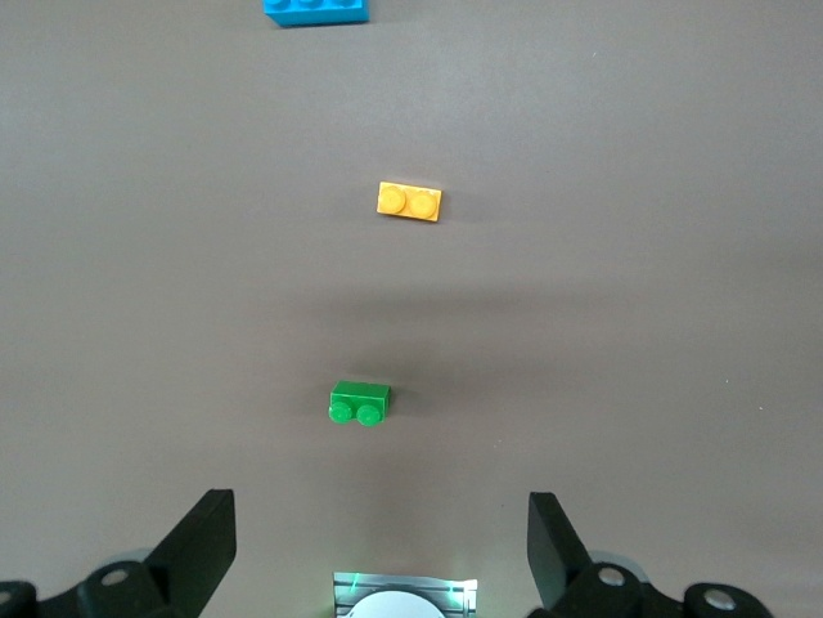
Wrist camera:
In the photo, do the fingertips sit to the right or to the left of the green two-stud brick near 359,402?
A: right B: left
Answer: A
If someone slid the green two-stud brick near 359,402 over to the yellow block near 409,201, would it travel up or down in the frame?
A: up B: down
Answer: A
